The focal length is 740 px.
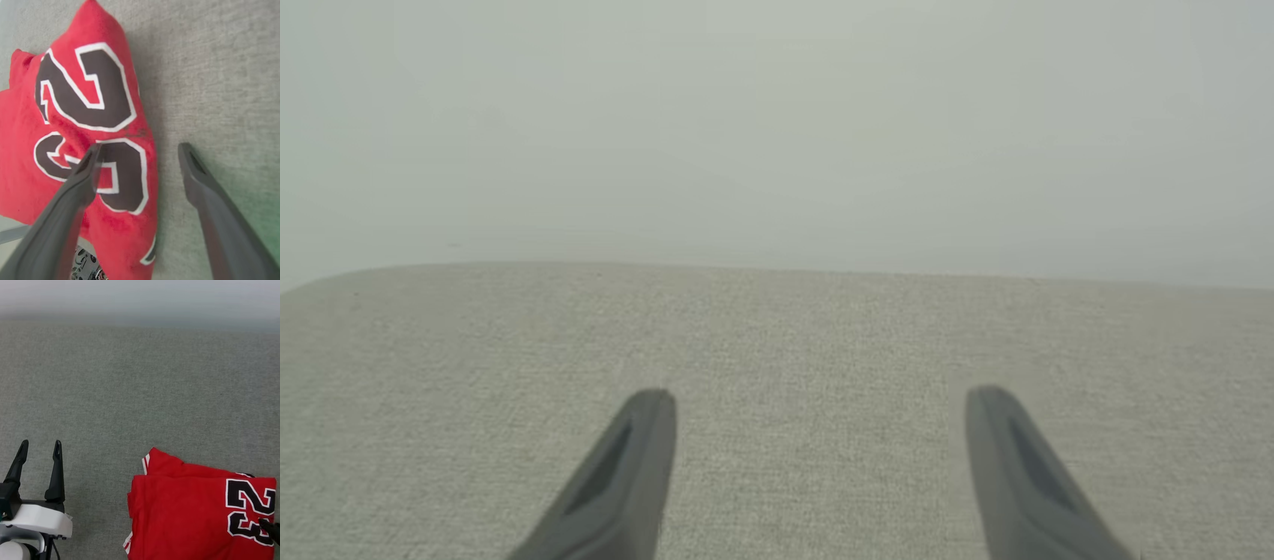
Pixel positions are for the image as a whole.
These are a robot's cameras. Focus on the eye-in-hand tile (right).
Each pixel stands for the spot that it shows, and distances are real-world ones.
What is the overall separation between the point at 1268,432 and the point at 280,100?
2.459ft

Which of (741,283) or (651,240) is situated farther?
(651,240)

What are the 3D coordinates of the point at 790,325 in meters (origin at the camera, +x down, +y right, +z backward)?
(0.024, 0.007, -0.390)

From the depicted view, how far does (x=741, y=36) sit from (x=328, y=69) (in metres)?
0.34

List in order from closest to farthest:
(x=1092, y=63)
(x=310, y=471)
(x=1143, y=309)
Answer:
(x=310, y=471), (x=1143, y=309), (x=1092, y=63)

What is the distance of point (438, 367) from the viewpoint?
0.36 m

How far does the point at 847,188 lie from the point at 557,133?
237 mm

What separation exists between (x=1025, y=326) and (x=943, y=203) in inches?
9.35

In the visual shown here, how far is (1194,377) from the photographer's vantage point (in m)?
0.33

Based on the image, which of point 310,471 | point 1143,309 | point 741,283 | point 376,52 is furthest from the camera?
point 376,52

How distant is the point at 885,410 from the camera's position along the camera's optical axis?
1.023ft

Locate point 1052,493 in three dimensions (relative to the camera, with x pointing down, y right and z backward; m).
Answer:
(0.024, 0.031, -0.078)

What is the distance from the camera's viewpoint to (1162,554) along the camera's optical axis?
0.23m

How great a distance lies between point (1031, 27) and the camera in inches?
21.10

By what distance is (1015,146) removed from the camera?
57.4cm

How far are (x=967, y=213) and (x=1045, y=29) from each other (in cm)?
14.8

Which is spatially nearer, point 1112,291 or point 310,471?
point 310,471

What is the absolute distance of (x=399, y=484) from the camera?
0.935ft

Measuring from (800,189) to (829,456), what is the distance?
1.180ft

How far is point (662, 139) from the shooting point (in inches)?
24.23

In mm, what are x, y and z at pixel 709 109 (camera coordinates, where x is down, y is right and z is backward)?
(-133, -51, -599)

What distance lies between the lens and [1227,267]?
0.59 meters

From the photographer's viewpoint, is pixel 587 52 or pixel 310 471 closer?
pixel 310 471
